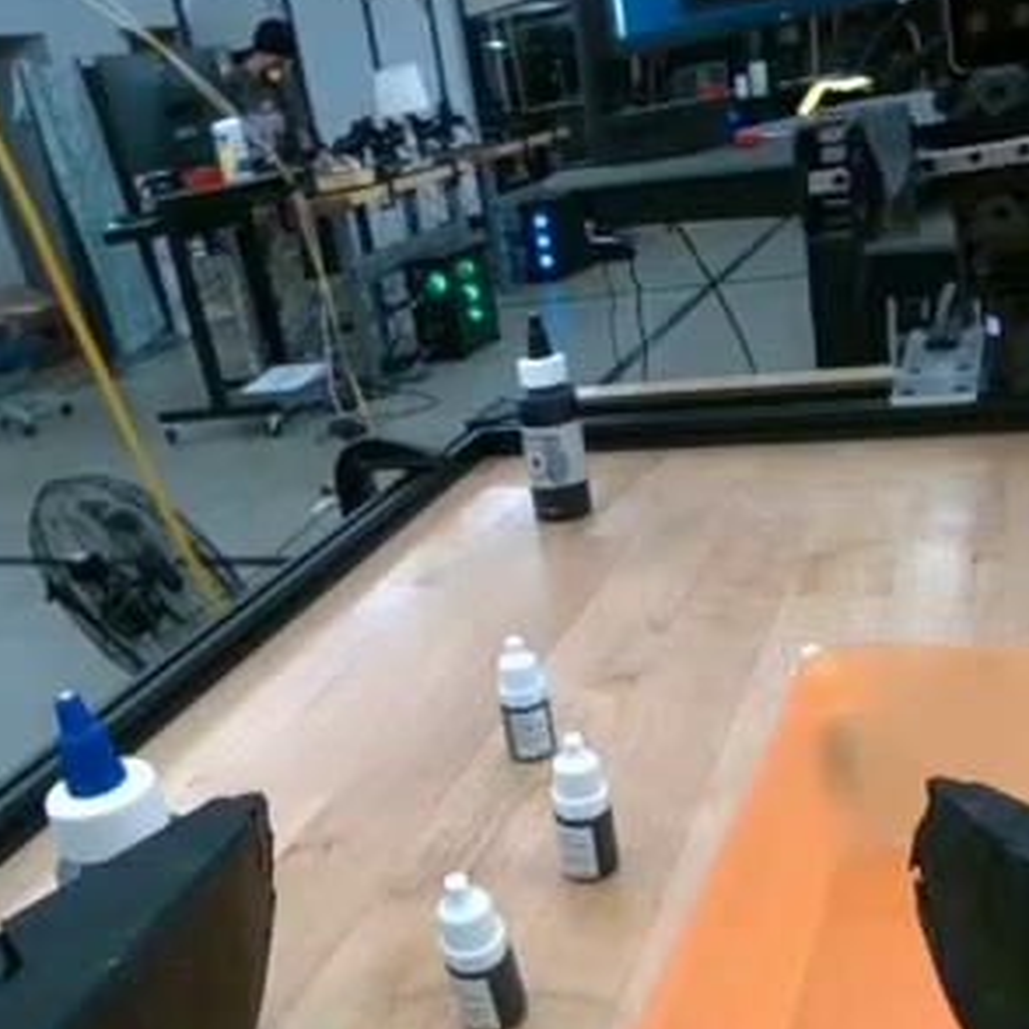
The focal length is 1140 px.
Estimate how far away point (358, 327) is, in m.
4.770
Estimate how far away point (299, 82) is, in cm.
404.1
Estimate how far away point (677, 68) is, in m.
1.251
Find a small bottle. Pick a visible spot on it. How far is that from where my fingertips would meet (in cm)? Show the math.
Where the fingertips would meet: at (587, 815), depth ≈ 11.0 cm
Small bottle: at (579, 768), depth ≈ 35.6 cm
Ahead = object depth − fingertip depth = 35.6 − 11.0 = 24.6 cm
Right of the fingertips ≈ 2.0 cm
Down from the fingertips ≈ 2.8 cm
Straight-line distance = √(ahead² + right² + down²) = √(24.6² + 2.0² + 2.8²) = 24.8 cm
